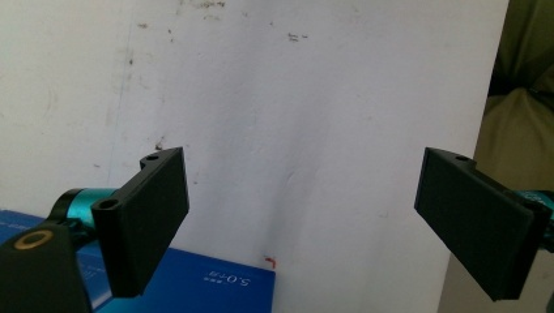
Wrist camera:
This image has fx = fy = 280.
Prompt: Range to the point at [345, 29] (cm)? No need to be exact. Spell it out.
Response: twenty-three centimetres

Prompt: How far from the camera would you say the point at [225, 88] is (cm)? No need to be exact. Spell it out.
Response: twenty-four centimetres

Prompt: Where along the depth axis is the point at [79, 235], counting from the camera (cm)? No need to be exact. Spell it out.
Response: seven centimetres

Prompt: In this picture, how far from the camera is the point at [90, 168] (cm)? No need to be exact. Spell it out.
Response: twenty-five centimetres

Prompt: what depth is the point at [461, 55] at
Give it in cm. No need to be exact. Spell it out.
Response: twenty-three centimetres

